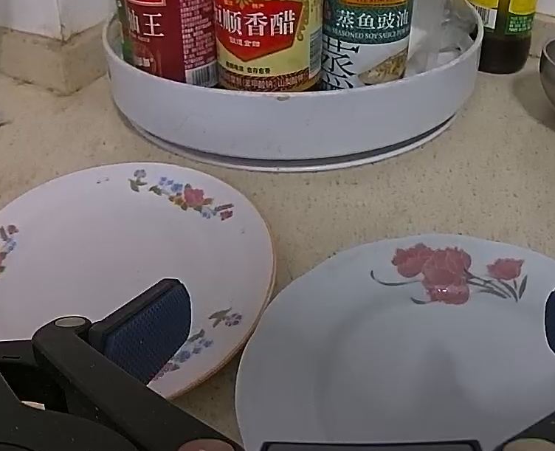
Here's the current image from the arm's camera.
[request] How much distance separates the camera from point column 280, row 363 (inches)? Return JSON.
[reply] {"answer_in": 8.5}
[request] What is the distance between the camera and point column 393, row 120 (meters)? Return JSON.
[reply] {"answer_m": 0.321}
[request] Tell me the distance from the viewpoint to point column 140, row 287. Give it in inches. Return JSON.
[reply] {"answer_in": 10.3}
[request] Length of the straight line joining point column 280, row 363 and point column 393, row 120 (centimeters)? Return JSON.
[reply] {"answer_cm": 17.2}
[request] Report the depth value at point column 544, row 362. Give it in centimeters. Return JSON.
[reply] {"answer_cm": 21.4}
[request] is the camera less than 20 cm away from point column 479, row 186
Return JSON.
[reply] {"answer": false}
